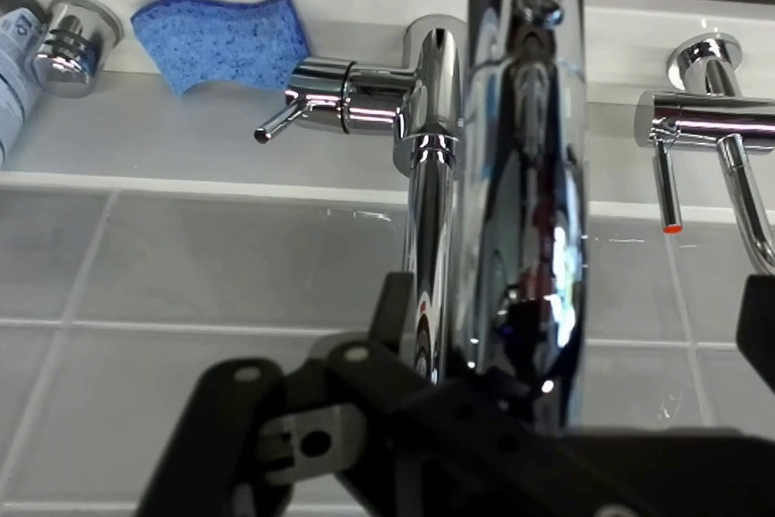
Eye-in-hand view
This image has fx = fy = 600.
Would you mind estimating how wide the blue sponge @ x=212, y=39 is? around 2.3 inches
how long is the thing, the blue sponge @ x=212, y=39 around 4.2 inches
